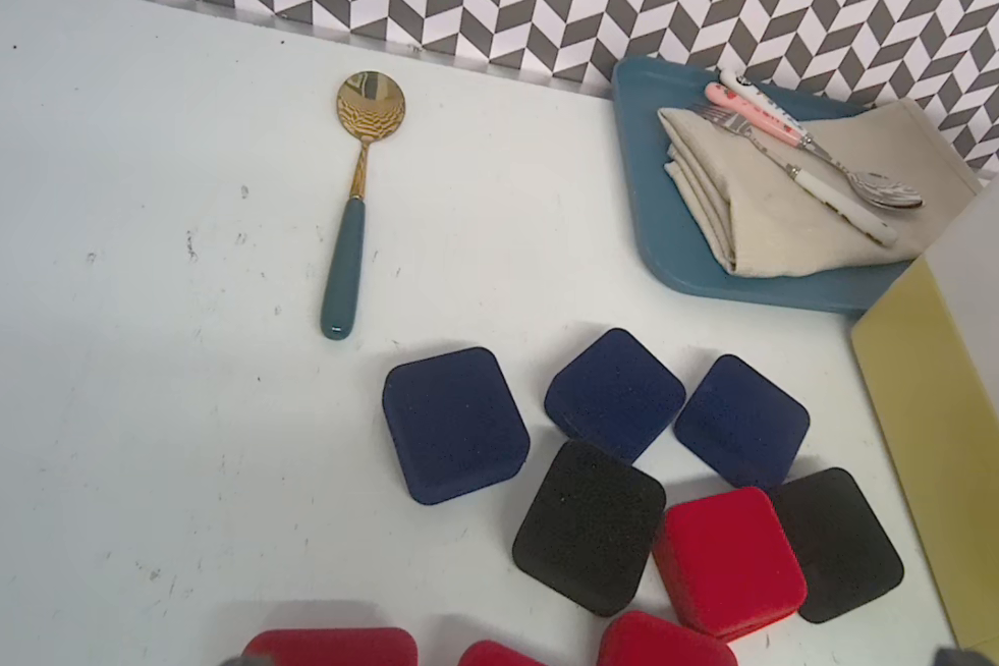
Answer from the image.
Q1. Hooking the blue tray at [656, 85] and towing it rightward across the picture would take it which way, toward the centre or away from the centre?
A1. away from the centre

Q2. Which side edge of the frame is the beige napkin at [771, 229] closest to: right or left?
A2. right

